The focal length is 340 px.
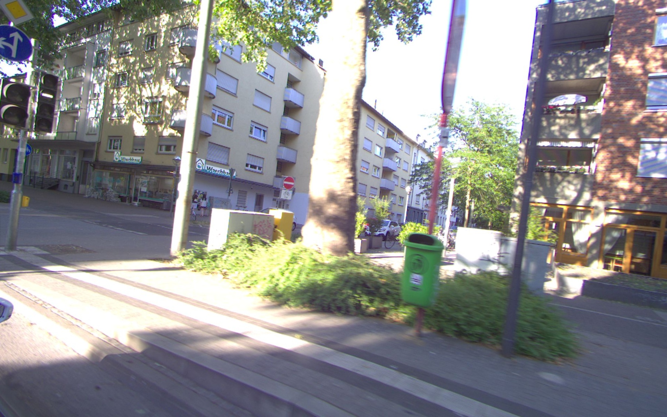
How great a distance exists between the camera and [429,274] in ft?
11.2

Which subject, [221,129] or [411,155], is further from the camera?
[411,155]

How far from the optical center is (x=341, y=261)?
15.8 ft

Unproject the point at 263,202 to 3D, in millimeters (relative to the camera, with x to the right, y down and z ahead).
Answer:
(-6676, -1379, 31926)

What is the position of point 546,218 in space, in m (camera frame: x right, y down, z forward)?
(11.27, 0.00, 18.23)

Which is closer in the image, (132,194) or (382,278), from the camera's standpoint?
(382,278)

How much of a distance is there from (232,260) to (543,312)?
4.97 meters

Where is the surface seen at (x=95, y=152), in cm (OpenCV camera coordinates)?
(-2146, -566, 3074)

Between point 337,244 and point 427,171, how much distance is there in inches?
1205

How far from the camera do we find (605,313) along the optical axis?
760 cm

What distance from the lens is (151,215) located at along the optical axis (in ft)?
68.8

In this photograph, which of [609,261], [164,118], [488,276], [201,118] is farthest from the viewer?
[164,118]

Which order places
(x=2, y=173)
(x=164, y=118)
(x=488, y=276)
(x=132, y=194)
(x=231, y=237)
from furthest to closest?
(x=2, y=173)
(x=132, y=194)
(x=164, y=118)
(x=231, y=237)
(x=488, y=276)

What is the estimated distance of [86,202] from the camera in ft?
82.3

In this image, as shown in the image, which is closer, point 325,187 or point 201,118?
point 325,187

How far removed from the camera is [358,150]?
5471 millimetres

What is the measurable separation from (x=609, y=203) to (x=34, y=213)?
2621 centimetres

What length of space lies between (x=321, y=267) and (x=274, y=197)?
29.2 m

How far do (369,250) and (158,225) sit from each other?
999 centimetres

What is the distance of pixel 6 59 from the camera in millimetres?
6085

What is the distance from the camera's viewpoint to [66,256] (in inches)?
264

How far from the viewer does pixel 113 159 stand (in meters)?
29.7

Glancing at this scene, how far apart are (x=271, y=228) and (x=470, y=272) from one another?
4507mm
